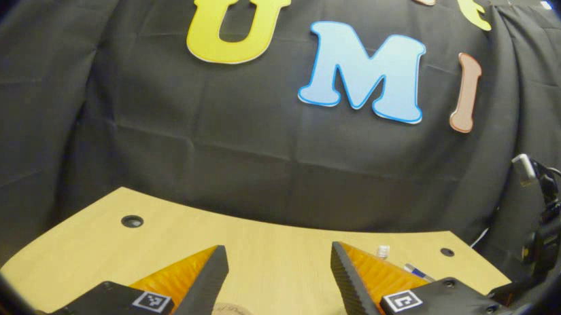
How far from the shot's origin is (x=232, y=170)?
2.291 feet

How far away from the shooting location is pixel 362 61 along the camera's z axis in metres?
0.614

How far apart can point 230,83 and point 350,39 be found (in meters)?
0.448

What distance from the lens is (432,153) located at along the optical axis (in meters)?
0.650

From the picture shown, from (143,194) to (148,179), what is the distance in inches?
4.98

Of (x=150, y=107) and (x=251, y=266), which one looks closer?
(x=251, y=266)

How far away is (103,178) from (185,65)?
2.116ft

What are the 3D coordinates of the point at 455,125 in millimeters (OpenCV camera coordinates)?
(655, -130, 602)

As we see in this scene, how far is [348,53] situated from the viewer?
617 mm

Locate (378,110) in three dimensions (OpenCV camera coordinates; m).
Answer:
(0.323, -0.175, 0.643)

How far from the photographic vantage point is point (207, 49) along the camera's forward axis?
642 millimetres

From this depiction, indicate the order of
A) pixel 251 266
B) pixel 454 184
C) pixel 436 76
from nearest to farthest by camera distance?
pixel 251 266
pixel 436 76
pixel 454 184

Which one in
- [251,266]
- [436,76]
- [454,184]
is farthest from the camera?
[454,184]

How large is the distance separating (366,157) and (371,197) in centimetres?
16.3

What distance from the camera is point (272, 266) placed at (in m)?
0.418

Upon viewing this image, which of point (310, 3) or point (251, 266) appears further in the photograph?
point (310, 3)

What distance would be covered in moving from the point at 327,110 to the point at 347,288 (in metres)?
0.637

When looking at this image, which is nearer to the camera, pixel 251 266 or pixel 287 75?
pixel 251 266

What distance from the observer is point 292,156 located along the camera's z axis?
0.689 meters

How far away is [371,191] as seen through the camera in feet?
2.277

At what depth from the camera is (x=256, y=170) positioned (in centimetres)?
69.8

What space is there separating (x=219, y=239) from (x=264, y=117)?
0.433m

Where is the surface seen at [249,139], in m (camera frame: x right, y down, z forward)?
(-0.098, -0.065, 0.684)
